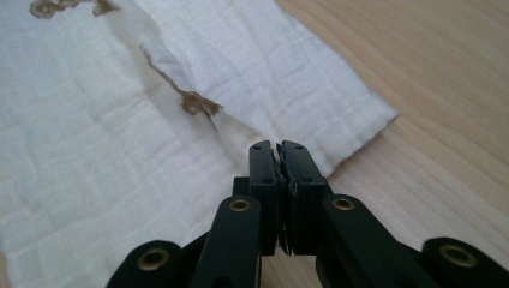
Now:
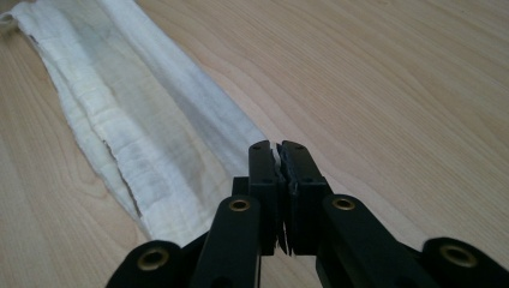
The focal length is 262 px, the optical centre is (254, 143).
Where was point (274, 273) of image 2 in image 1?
hidden
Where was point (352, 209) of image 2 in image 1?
on the gripper
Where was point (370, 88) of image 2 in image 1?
[465, 22]
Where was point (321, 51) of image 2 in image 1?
out of view
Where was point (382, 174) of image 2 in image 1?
[489, 125]
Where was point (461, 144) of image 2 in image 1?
out of view
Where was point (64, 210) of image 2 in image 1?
[107, 159]
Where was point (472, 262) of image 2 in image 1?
on the gripper
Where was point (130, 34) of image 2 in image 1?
out of view
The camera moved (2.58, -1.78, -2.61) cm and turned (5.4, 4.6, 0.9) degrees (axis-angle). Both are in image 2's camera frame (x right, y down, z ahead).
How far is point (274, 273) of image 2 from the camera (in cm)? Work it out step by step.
Same point in image 1: hidden, so can't triangulate
Depth by eye ≈ 13.6 cm
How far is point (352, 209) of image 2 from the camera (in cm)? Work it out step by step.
Same point in image 1: it moves with the camera, so can't triangulate
Depth by eye ≈ 6.6 cm
